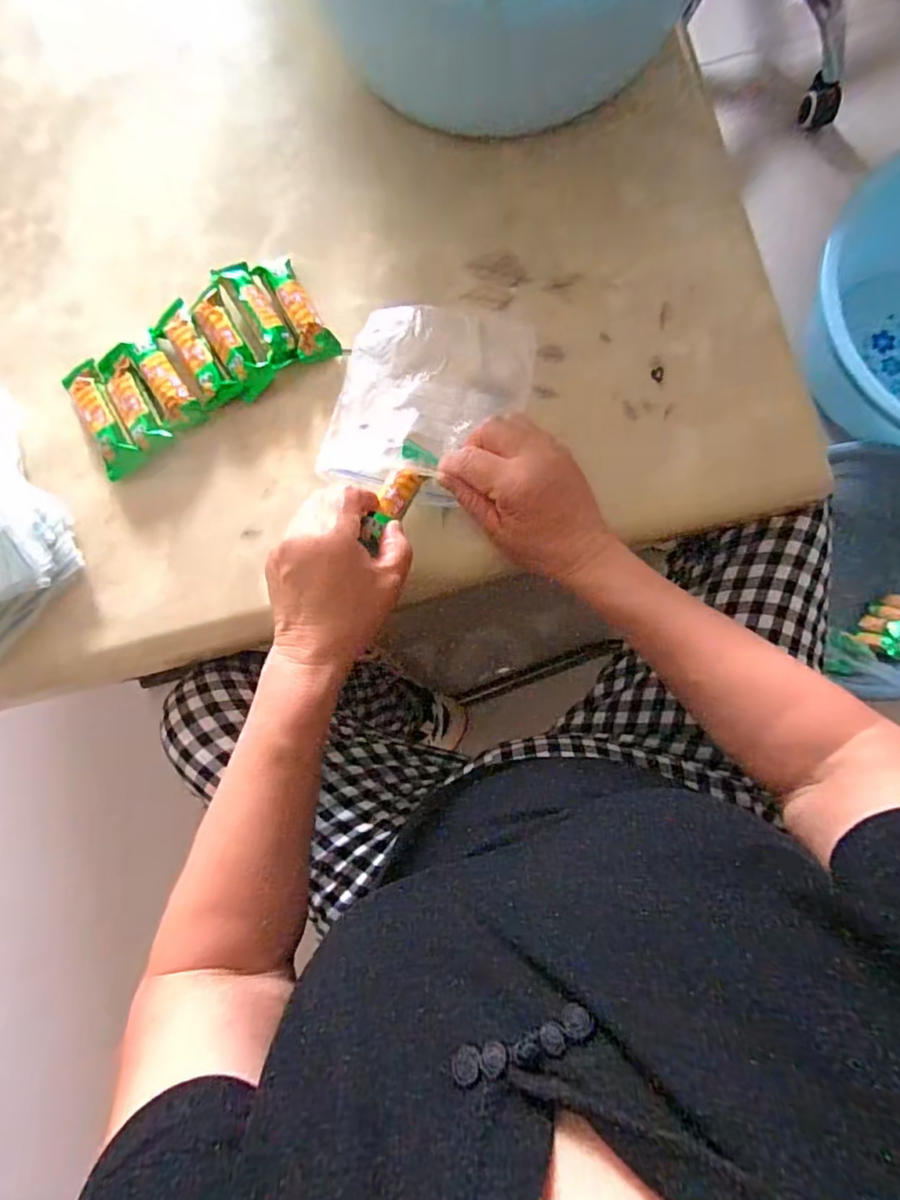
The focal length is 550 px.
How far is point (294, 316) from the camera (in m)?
0.40
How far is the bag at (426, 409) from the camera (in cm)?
40.1
